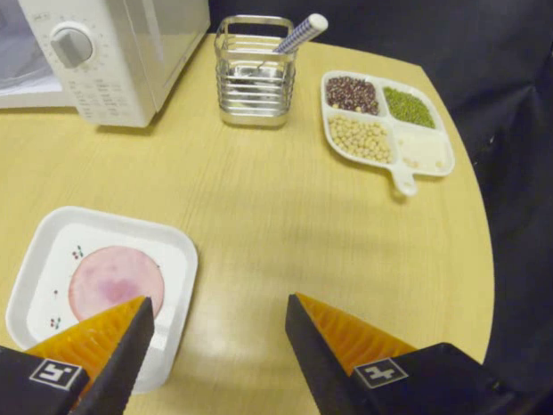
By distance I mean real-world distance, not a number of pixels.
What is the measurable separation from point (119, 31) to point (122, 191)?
168mm

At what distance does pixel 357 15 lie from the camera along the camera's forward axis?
45.9cm

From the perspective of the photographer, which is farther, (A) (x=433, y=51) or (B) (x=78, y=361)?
(A) (x=433, y=51)

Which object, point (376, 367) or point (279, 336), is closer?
point (376, 367)

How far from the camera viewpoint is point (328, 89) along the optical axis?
13.11 inches

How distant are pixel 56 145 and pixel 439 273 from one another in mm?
446

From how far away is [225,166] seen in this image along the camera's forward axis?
0.267 meters

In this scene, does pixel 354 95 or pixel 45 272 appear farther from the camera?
pixel 354 95

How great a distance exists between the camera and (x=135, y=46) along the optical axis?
0.194m

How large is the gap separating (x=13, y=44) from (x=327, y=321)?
2.131 feet

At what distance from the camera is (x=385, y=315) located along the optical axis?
0.701ft

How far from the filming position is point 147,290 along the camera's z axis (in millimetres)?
193

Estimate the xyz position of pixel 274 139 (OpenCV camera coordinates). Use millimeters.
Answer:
(0, -80, 292)

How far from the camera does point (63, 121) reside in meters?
0.278

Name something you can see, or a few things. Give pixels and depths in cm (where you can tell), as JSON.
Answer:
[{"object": "wire holder", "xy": [253, 77]}, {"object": "microwave", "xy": [118, 15], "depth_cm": 15.0}, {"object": "plate", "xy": [42, 268], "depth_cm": 18.6}, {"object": "table", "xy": [262, 220], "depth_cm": 24.3}]

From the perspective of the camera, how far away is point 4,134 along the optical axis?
25.7cm

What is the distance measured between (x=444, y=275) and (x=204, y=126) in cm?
30.6

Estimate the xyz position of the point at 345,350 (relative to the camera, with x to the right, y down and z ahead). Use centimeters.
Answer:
(3.0, 6.2, 9.7)
